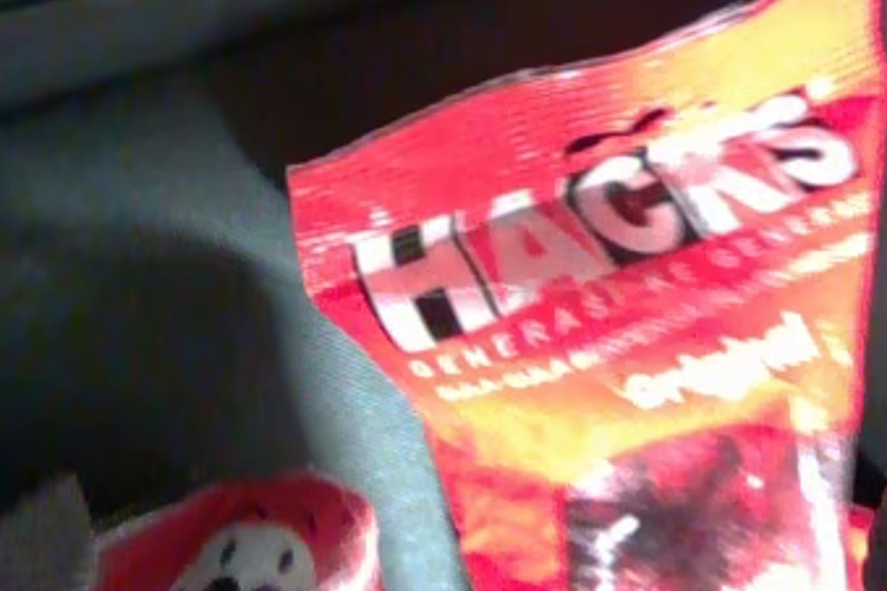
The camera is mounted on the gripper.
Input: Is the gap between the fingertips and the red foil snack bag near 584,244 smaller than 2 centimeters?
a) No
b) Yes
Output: a) No
